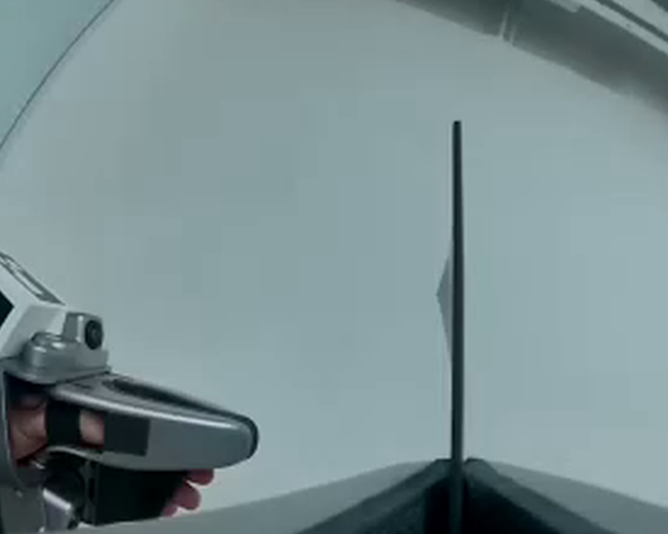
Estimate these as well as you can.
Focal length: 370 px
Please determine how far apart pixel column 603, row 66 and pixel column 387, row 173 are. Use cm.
104.9 cm
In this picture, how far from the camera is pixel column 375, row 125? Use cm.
101.8 cm
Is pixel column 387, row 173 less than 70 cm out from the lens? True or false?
false
